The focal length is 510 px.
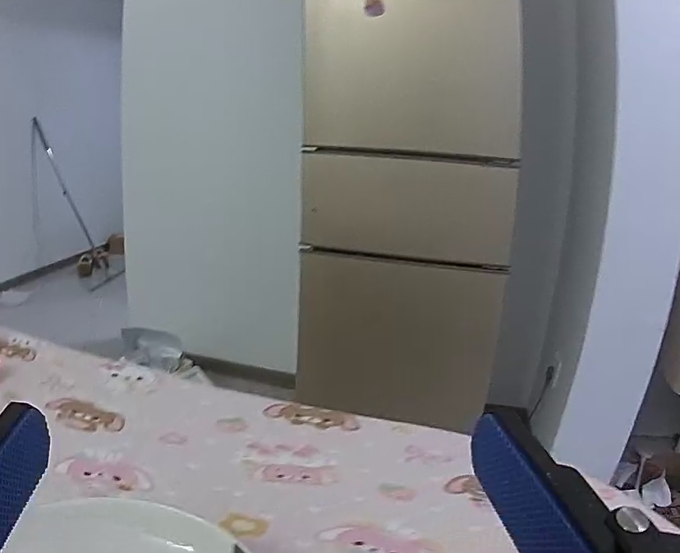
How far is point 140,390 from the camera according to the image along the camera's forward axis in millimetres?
529

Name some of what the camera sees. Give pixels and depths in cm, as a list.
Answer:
- gold fridge [407,141]: 114.1 cm

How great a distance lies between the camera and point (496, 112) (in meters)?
1.077

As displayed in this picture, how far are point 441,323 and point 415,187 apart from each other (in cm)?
33.8

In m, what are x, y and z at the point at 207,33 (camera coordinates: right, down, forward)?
(-0.469, -0.911, 1.681)

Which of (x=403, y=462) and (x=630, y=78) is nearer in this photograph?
(x=403, y=462)

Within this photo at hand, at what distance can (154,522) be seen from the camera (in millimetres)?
300

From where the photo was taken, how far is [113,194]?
137.83 inches

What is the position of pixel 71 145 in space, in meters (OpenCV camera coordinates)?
(-1.808, -0.905, 3.012)

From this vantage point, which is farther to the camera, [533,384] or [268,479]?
[533,384]

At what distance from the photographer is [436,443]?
1.604 ft

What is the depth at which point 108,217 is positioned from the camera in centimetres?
349.8

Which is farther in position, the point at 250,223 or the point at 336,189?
the point at 250,223

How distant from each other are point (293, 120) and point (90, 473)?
1524 millimetres

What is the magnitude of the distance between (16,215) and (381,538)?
311.9 cm

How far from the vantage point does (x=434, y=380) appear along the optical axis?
1.283 m

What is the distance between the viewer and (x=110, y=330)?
2319mm

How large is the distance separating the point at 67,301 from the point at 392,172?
2274mm
